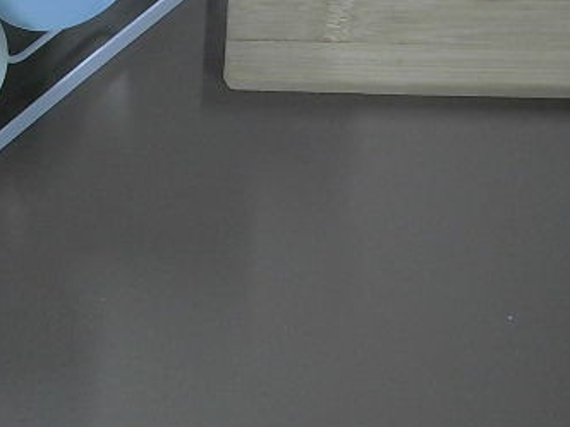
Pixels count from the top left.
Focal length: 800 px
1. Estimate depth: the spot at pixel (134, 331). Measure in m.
Maybe 0.38 m.
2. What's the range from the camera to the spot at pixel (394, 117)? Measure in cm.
38 cm or so.
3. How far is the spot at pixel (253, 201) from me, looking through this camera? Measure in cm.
Around 38 cm.
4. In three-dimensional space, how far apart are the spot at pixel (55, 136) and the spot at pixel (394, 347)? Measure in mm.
That's roughly 194 mm.
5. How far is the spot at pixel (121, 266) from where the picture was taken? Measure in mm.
The spot at pixel (121, 266) sits about 388 mm away.
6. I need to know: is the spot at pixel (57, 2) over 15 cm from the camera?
Yes
